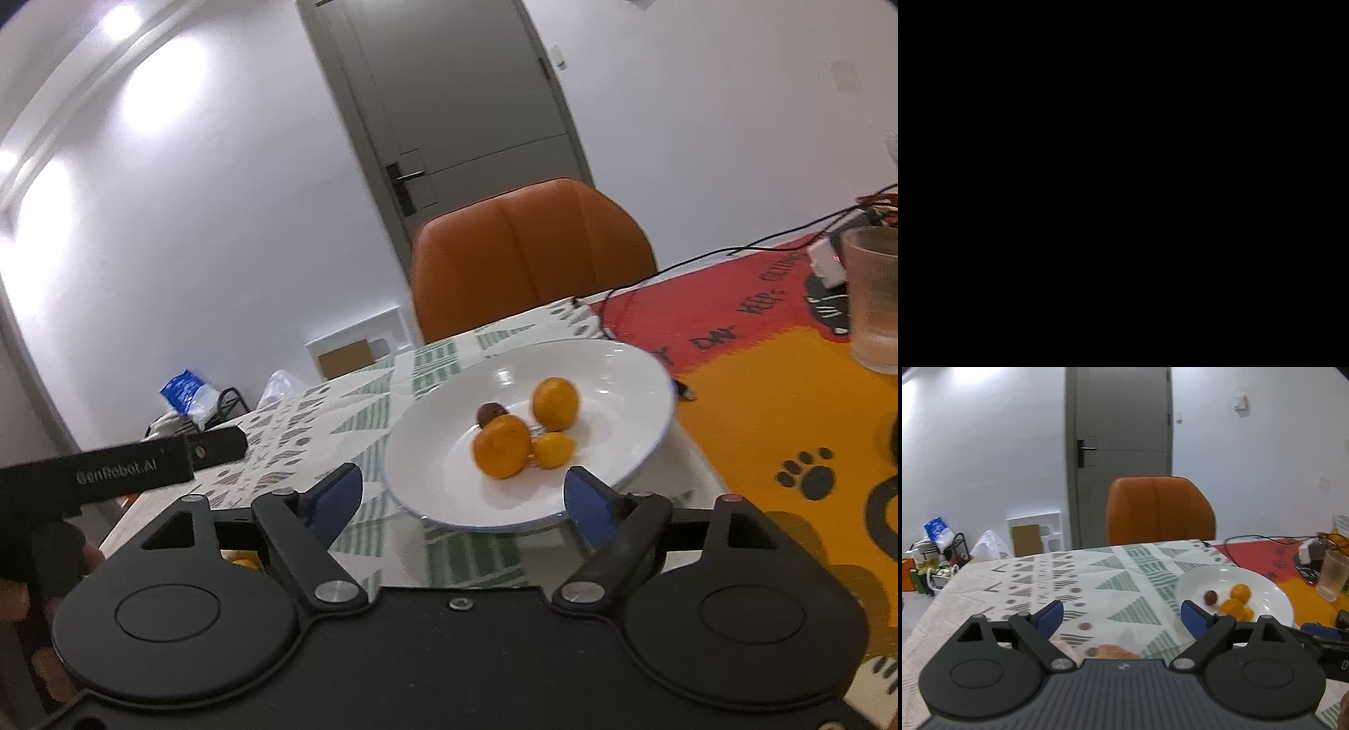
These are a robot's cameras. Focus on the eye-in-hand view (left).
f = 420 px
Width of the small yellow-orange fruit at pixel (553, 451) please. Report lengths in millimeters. ~28 millimeters
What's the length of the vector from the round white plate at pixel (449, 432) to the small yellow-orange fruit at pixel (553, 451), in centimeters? ~10.0 centimeters
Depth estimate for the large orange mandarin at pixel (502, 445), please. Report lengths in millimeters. ~262 millimeters
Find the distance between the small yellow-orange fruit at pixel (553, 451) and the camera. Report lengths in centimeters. ~25.9 centimeters
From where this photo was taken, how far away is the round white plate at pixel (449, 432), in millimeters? ~332 millimeters
